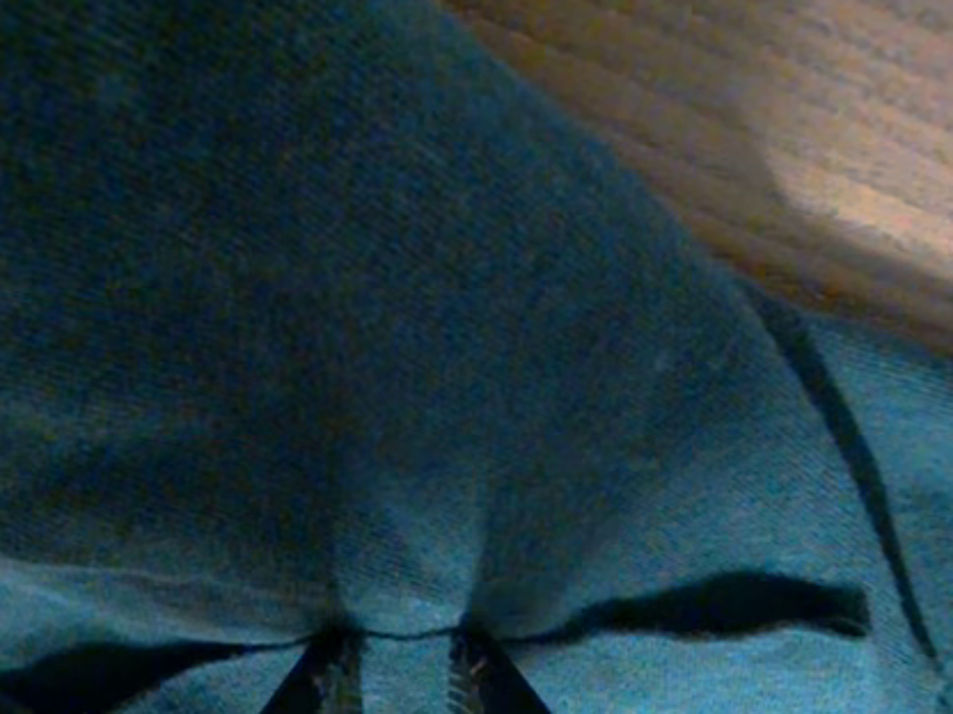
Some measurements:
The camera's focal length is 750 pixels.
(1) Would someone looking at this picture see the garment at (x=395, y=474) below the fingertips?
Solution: No.
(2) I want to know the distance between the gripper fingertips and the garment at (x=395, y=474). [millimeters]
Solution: I estimate 28 millimeters.
